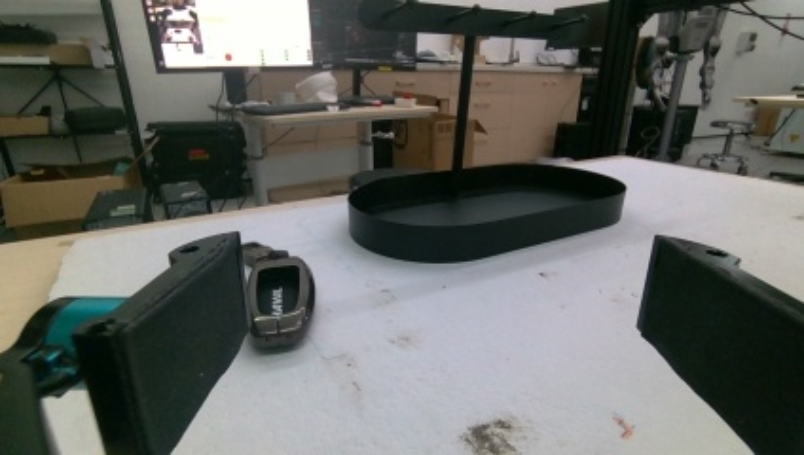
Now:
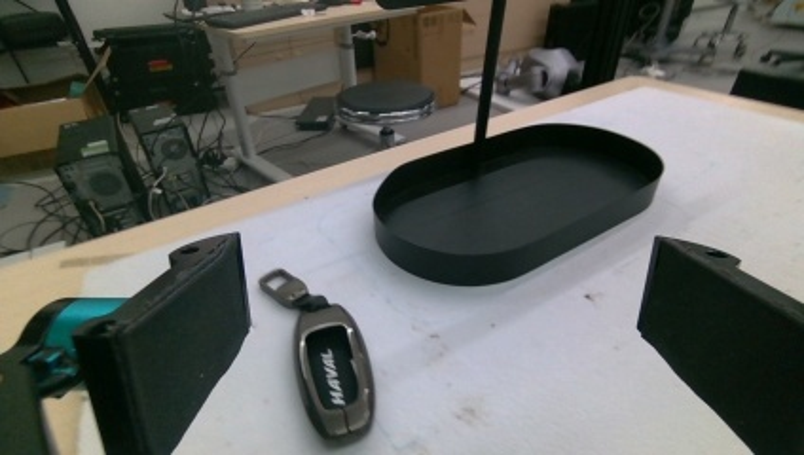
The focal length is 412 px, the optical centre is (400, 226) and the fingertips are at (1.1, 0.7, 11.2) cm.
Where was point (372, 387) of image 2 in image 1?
[311, 310]
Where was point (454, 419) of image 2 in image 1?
[387, 343]
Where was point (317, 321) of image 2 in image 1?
[273, 263]
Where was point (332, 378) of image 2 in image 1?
[276, 304]
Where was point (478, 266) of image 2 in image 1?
[439, 239]
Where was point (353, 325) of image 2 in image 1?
[307, 269]
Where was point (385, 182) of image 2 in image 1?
[365, 187]
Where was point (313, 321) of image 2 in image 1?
[270, 263]
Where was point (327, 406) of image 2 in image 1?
[263, 315]
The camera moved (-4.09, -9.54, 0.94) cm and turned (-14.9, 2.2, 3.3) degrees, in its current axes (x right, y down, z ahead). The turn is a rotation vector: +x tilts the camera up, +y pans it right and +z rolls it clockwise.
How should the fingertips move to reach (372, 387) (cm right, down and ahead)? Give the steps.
Same point in image 1: (311, 310)
Lens distortion: small
With the camera's turn undone = (311, 310) rotated by (14.9, -2.2, -3.3) degrees = (298, 207)
Shift in y = 207 − 387 = -180 px
Pixels from centre = 207 − 226 = -19 px
Depth = (focal length × move down − pixels from centre × move ahead) ÷ shift = (412 × (-9.54) − (-19) × 0.94) ÷ (-180) = (-3930.48 − (-17.86)) ÷ (-180) = -3912.62 ÷ (-180) = 21.7 cm
Right of the camera = (x − centre x) × depth ÷ focal length = (372 − 400) × 21.7 ÷ 412 = -1.5 cm
Down from the camera = (y − centre y) × depth ÷ focal length = (387 − 226) × 21.7 ÷ 412 = 8.5 cm
From the fingertips = (right, down, depth) − fingertips = (-1.5, 8.5, 21.7) − (1.1, 0.7, 11.2) = (-2.6, 7.8, 10.5) cm
Is that point where the fingertips would close? no
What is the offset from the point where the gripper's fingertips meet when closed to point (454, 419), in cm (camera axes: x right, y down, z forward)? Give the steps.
Same point in image 1: (387, 343)
Lens distortion: small
With the camera's turn undone = (387, 343) rotated by (14.9, -2.2, -3.3) degrees = (375, 234)
Shift in y = 234 − 419 = -185 px
Pixels from centre = 234 − 226 = 8 px
Depth = (focal length × move down − pixels from centre × move ahead) ÷ shift = (412 × (-9.54) − 8 × 0.94) ÷ (-185) = (-3930.48 − 7.52) ÷ (-185) = -3938 ÷ (-185) = 21.3 cm
Right of the camera = (x − centre x) × depth ÷ focal length = (454 − 400) × 21.3 ÷ 412 = 2.8 cm
Down from the camera = (y − centre y) × depth ÷ focal length = (419 − 226) × 21.3 ÷ 412 = 10.0 cm
From the fingertips = (right, down, depth) − fingertips = (2.8, 10.0, 21.3) − (1.1, 0.7, 11.2) = (1.7, 9.3, 10.1) cm
Is that point where the fingertips would close? no
